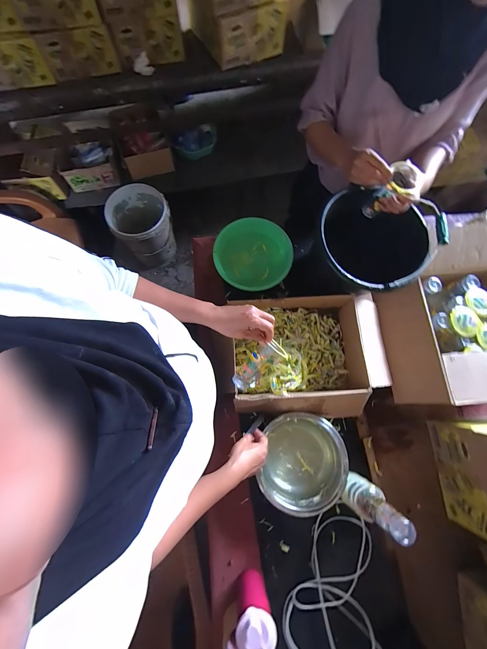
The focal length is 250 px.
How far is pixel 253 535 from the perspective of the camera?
65.8cm

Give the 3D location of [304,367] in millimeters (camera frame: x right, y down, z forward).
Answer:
(160, 115, 701)

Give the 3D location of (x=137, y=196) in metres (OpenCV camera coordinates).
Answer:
(-0.568, -0.680, 1.269)

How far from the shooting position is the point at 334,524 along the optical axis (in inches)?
27.00

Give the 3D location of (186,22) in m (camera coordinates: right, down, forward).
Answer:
(-0.241, -1.253, 0.986)

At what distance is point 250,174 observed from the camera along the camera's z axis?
137.8 cm

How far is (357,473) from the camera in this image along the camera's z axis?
2.282 feet

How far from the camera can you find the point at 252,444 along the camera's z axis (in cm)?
55.3

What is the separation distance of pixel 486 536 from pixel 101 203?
6.024 feet

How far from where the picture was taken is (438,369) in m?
0.670

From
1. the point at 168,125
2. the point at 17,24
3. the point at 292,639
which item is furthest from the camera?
the point at 168,125

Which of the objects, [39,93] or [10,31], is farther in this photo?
[39,93]

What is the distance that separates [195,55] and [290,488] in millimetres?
1406

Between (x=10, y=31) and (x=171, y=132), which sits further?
(x=171, y=132)

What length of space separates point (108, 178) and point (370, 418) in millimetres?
1505

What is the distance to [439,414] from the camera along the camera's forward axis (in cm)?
74.1

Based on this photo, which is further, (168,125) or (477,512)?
(168,125)

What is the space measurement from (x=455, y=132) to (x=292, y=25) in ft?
2.273

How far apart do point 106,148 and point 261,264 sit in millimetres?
1001

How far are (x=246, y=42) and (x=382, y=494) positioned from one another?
1.392m

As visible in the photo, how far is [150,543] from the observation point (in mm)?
233

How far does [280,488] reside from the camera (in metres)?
0.649

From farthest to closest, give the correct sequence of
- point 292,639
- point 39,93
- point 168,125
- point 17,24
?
point 168,125 → point 39,93 → point 17,24 → point 292,639
